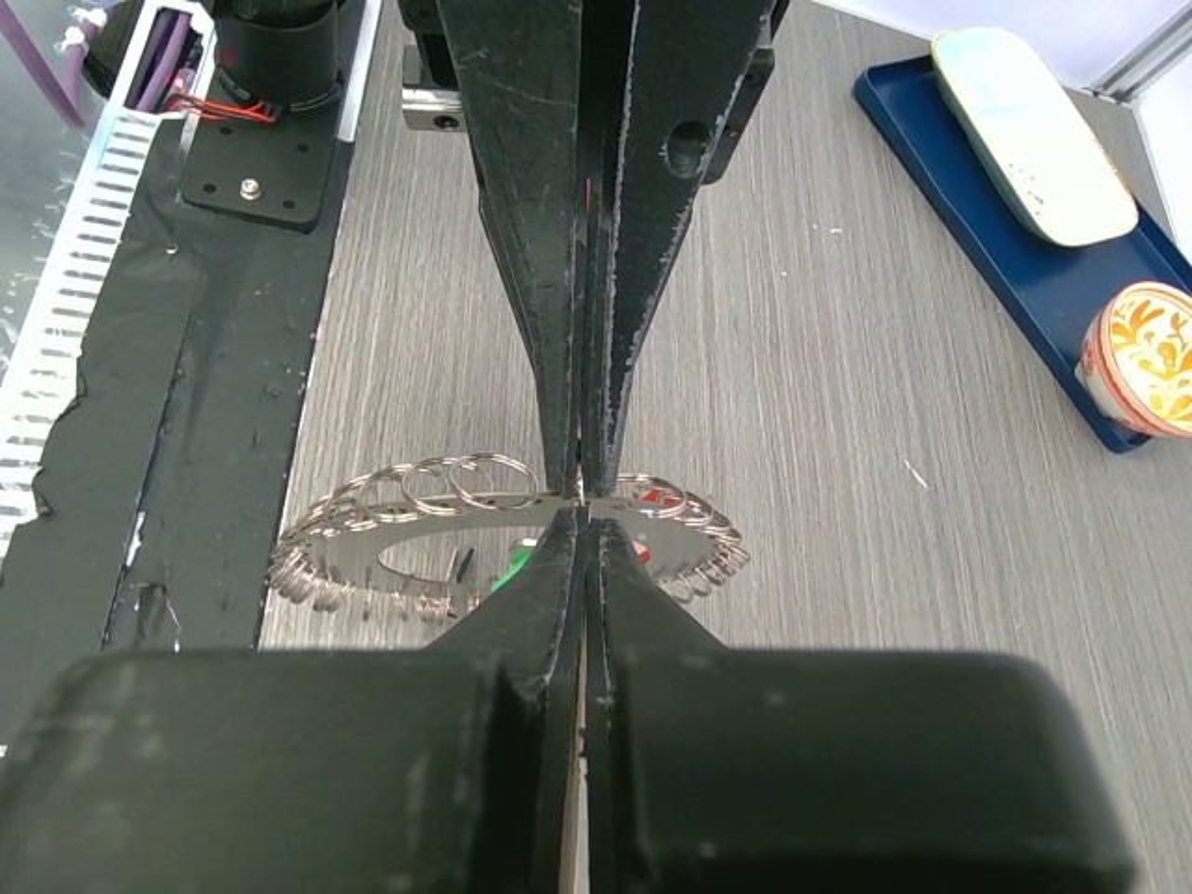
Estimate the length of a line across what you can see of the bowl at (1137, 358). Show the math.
Actual span ≈ 10.4 cm
Edges: (1134, 285), (1134, 429)
Span in pixels = 429 − 285 = 144 px
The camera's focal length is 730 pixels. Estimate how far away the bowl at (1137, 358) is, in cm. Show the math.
Depth = focal length × actual span / span in pixels = 730 × 10.4 / 144 = 52.7 cm
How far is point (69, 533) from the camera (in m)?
0.315
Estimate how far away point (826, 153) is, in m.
0.552
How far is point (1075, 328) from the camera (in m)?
0.563
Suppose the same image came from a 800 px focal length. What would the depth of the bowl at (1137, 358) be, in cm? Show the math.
Depth = focal length × actual span / span in pixels = 800 × 10.4 / 144 = 57.8 cm
